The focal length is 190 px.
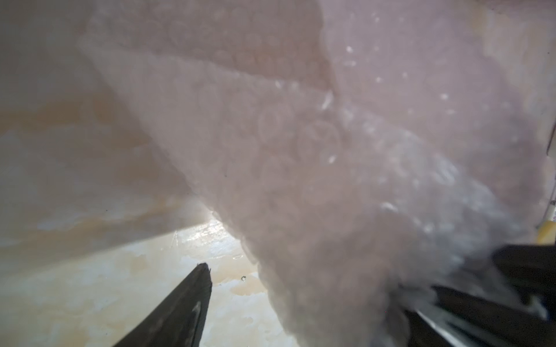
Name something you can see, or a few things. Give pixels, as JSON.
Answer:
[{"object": "bubble wrap", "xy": [331, 149]}]

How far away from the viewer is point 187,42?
9.0cm

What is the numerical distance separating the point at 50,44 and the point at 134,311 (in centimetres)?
12.9

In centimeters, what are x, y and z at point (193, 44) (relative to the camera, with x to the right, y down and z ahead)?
(-4.0, -5.5, 9.1)

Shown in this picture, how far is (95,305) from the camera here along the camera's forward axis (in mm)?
104

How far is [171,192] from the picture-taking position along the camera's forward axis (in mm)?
104

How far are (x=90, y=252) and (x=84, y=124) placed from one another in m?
0.059

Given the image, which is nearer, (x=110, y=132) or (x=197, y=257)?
(x=110, y=132)

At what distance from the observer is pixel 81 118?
82 millimetres

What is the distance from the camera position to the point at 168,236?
10.9cm

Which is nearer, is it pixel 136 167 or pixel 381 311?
pixel 381 311

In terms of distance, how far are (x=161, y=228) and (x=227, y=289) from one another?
61 mm

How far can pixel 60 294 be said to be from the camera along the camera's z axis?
0.096 meters

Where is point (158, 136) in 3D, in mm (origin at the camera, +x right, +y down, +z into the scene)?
(-59, -15, 95)

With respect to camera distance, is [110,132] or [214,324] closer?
[110,132]

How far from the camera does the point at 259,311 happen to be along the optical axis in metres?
0.151

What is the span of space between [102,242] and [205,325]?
8.6cm

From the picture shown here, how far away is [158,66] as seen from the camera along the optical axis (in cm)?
8.9
